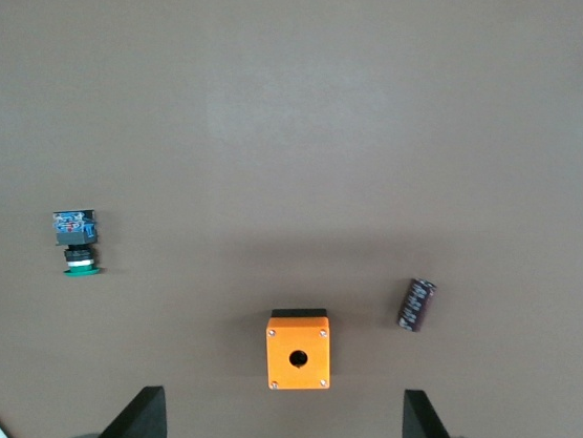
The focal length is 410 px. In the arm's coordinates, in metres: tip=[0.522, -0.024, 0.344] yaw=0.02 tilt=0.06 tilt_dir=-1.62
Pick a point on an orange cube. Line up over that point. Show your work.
Orange cube: pixel (297, 355)
Going straight down, the gripper lands at: (304, 249)
Offset right in the image ≈ -0.011 m
Offset up in the image ≈ -0.123 m
Image right, in the arm's axes = (cos(yaw), sin(yaw)) = (cos(0.02), sin(0.02)) = (1.000, 0.020)
Image up, in the arm's axes = (-sin(yaw), cos(yaw)) = (-0.020, 1.000)
Move = offset right × image right + offset up × image up = -0.011 × (1.000, 0.020) + (-0.123) × (-0.020, 1.000) = (-0.009, -0.123) m
New position = tip + move = (0.522, -0.024) + (-0.009, -0.123) = (0.513, -0.147) m
Length of the move = √((-0.009)² + (-0.123)²) = 0.123 m
Lined up already (within 0.02 m)? 0.123 ≥ 0.02, so no
